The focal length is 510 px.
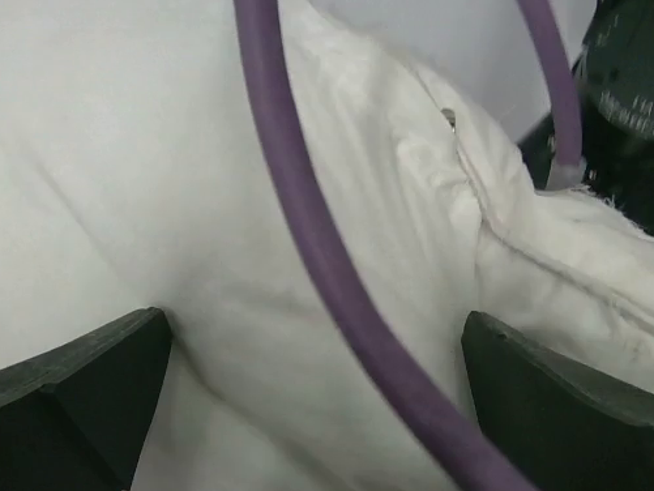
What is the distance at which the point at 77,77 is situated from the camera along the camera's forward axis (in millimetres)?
157

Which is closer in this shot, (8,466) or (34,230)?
(8,466)

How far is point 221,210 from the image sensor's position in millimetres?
145

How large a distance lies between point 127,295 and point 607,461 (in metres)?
0.13

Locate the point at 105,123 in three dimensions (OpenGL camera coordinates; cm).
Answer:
(-6.6, 3.6, -15.2)

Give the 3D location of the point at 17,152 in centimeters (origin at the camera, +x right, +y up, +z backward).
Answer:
(-9.8, 2.9, -16.0)

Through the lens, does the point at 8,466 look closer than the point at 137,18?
Yes

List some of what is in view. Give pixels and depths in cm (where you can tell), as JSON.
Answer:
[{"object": "purple cable", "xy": [311, 247]}, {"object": "pillow", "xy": [169, 205], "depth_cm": 14.6}]

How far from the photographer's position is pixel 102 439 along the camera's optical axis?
0.353 ft

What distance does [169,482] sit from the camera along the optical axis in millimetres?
155

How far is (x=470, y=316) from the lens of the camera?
142mm

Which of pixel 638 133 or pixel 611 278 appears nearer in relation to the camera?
pixel 611 278

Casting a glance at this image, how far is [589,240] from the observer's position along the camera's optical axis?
0.14m

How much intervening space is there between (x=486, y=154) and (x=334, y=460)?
0.10 meters

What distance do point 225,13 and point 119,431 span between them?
0.12 meters

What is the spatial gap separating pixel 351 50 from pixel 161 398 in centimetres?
11.9

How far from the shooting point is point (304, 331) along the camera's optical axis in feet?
0.46

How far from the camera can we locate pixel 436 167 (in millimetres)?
143
